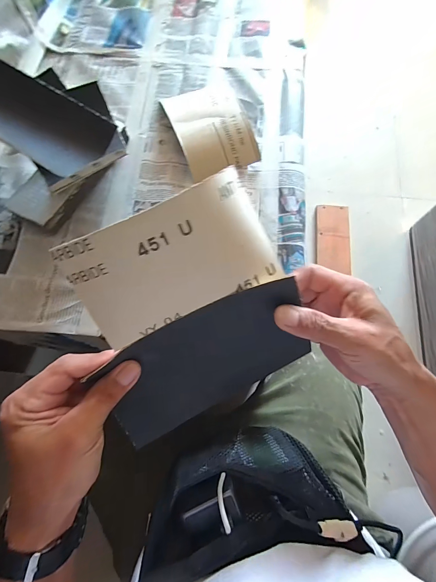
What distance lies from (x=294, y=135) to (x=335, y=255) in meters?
0.50

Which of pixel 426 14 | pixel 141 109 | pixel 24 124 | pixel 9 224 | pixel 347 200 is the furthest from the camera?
pixel 426 14

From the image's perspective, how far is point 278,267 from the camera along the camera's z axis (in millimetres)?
249

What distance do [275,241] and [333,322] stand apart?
0.577 ft

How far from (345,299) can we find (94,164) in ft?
1.03

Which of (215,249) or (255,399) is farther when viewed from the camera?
(255,399)

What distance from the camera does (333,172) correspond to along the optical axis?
3.323 feet

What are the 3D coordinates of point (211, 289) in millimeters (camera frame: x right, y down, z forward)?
(-5, -1, 231)

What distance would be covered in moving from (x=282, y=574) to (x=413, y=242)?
93.6cm

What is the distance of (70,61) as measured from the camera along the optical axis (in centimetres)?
49.9

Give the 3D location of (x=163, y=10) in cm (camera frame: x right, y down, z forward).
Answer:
(-10.2, -52.1, 53.1)

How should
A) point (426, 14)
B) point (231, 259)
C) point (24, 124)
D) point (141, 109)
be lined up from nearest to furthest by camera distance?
point (231, 259)
point (24, 124)
point (141, 109)
point (426, 14)

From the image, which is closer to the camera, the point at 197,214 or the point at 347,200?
the point at 197,214

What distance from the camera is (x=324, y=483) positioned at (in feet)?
1.08

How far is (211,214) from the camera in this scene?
0.21 meters

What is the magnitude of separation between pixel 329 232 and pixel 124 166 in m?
0.70

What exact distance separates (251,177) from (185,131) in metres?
0.11

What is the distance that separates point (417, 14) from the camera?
1328mm

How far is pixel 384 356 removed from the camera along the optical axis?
22.5cm

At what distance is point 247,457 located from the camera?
31.5cm

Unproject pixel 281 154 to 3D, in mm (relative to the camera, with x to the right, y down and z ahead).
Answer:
(94, -200, 420)

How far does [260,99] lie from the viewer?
46.2 cm

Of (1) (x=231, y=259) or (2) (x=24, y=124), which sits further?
(2) (x=24, y=124)
